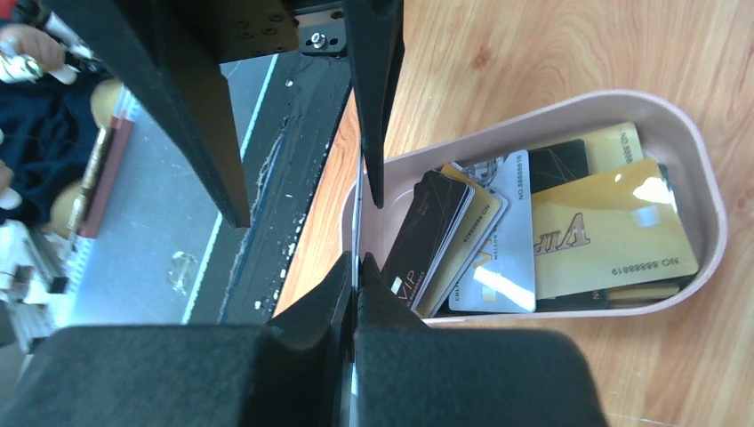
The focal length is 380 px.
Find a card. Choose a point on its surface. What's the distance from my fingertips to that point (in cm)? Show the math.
Where the fingertips would meet: at (358, 262), depth ≈ 14.9 cm
Card: at (611, 240), depth ≈ 17.6 cm
Ahead = object depth - fingertip depth = 17.6 - 14.9 = 2.7 cm
Right of the fingertips ≈ 11.6 cm
Down from the fingertips ≈ -0.6 cm
Total distance = √(ahead² + right² + down²) = √(2.7² + 11.6² + (-0.6)²) = 11.9 cm
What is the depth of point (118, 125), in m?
0.603
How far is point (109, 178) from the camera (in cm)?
60.6
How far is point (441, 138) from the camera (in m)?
0.273
